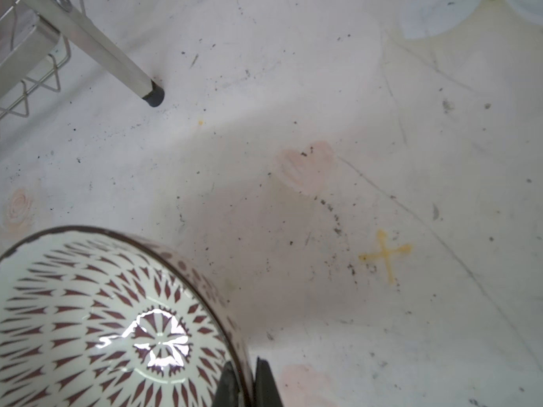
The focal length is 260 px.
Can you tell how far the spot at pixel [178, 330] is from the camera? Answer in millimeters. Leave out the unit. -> 122
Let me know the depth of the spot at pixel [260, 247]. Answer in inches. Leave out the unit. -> 6.6
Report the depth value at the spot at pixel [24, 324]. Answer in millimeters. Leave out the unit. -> 99
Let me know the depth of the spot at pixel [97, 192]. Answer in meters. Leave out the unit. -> 0.216
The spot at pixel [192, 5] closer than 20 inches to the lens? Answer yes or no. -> Yes
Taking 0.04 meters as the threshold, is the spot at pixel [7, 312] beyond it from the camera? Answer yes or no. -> Yes
